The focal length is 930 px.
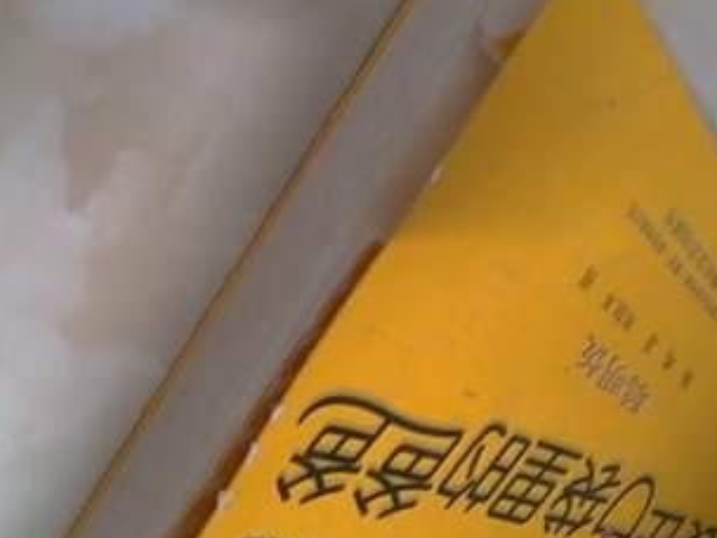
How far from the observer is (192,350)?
0.431 ft

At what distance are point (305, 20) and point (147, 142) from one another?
0.095 ft

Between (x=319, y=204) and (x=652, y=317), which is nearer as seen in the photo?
(x=319, y=204)

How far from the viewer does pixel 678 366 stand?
172mm

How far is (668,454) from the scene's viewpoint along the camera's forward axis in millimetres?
179

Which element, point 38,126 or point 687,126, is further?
point 687,126

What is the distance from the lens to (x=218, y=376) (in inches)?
4.96

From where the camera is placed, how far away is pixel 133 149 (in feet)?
0.391

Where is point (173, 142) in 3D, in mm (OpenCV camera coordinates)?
(-25, -17, 123)

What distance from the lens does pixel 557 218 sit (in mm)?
140

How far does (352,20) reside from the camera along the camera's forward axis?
135 millimetres

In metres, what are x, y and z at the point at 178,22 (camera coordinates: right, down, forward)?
(-0.023, -0.032, 0.118)

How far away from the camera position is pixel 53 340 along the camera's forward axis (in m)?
0.120

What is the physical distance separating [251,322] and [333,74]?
0.038 m

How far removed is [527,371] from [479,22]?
2.08 inches

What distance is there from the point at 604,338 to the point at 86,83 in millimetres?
91

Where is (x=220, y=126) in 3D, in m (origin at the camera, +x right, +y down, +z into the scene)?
(-0.019, -0.020, 0.126)

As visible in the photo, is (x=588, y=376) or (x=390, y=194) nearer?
(x=390, y=194)

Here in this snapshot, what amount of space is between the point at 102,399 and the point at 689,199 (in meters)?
0.099

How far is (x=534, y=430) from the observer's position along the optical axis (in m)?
0.152

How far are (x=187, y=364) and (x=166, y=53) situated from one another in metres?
0.044
